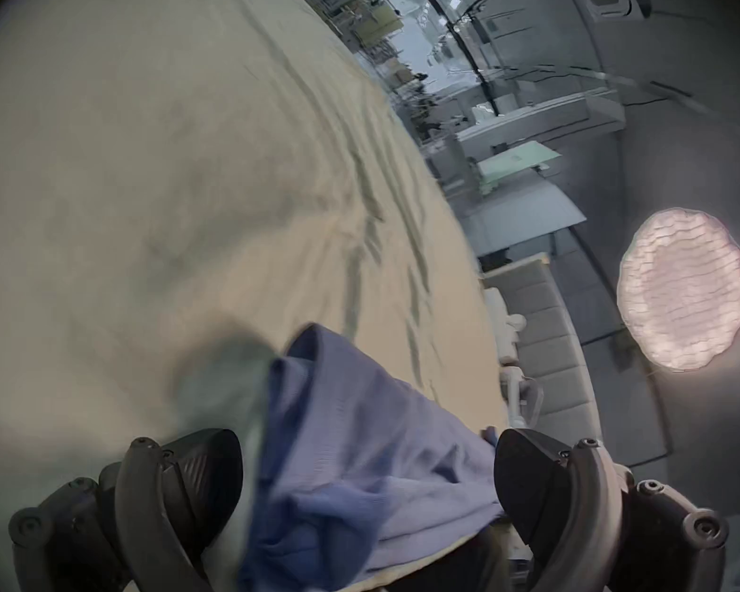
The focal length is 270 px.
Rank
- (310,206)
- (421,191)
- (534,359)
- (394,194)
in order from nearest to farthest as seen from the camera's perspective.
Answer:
(310,206) < (394,194) < (421,191) < (534,359)

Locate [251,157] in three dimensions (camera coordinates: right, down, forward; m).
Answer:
(-0.071, -0.084, 0.139)

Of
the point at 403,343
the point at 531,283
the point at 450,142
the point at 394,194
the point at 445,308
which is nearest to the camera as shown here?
the point at 403,343

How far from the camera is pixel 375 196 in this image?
0.29 meters

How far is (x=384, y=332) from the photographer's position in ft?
0.69

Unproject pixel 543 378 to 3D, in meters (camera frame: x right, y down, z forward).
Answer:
(0.700, 0.328, 0.898)

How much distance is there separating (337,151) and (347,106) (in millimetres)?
167

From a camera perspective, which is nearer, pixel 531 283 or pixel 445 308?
pixel 445 308

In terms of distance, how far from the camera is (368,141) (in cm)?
35.0

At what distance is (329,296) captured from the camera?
16.4cm

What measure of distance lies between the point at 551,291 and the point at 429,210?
3.002ft

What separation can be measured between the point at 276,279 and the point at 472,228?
145.54 inches

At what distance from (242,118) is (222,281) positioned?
0.384ft

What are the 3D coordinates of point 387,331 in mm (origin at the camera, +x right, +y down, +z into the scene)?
(14, 29, 216)

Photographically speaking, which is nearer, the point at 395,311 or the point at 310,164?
the point at 310,164

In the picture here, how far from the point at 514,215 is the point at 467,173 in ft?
2.68

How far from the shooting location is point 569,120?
406.5cm

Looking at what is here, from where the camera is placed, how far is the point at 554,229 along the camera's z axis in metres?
2.48

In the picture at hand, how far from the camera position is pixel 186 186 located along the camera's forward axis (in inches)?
3.81

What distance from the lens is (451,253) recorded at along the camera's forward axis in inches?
25.36

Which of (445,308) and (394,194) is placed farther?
(445,308)

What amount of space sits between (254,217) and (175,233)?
0.05m

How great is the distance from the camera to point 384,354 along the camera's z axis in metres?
0.20
